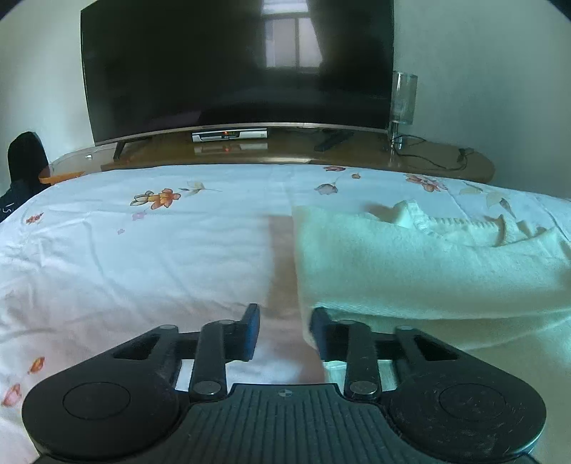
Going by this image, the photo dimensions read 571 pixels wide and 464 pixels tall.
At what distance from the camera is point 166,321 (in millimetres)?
173

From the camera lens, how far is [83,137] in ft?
3.865

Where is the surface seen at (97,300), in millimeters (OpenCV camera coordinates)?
(-159, 45, 182)

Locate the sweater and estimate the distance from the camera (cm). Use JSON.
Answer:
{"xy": [410, 264], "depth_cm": 20.4}

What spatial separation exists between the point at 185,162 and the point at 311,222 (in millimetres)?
704

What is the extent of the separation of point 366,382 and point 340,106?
0.845m

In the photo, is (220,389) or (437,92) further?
(437,92)

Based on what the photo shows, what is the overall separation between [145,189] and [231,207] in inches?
6.24

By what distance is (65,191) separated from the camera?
1.223 feet

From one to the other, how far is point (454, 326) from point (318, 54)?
806 millimetres

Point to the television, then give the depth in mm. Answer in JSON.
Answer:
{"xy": [236, 64], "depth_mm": 699}

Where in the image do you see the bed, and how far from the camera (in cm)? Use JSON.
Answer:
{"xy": [161, 250], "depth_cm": 23.9}

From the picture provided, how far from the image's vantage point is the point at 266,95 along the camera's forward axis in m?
0.755

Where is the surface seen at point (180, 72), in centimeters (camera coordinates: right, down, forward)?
(-36.3, -60.0, 72.1)

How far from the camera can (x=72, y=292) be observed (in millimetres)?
185

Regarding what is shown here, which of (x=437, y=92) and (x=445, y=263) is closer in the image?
(x=445, y=263)

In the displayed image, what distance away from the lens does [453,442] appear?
0.117 ft

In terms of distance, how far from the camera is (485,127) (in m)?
0.863

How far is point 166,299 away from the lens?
0.190 m

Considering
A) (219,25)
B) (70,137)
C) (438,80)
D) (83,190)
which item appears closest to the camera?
(83,190)

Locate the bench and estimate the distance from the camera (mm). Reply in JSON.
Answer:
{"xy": [286, 152], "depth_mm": 789}

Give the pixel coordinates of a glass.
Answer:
[403,100]
